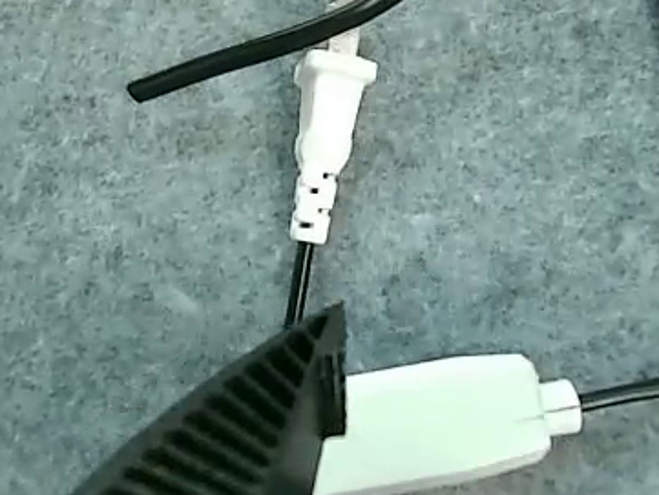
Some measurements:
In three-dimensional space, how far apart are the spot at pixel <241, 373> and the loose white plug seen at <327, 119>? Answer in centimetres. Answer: 7 centimetres
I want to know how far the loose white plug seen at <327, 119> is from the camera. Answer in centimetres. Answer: 17 centimetres
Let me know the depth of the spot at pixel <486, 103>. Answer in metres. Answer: 0.18 metres
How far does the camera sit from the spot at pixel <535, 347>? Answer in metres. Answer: 0.17 metres
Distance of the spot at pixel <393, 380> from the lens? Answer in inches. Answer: 6 inches
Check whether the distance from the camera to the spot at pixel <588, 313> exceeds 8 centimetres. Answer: Yes
